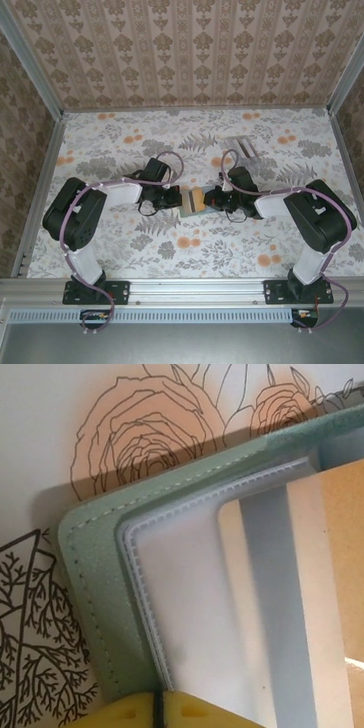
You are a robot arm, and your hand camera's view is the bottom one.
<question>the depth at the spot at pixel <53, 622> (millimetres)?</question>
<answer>78 millimetres.</answer>
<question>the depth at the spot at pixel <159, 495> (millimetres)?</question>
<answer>85 millimetres.</answer>
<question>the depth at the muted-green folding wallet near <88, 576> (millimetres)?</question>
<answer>79 millimetres.</answer>
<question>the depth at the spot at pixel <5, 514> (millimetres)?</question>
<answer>69 millimetres.</answer>
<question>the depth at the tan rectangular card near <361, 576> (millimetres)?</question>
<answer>110 millimetres.</answer>
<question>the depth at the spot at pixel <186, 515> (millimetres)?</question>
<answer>86 millimetres.</answer>
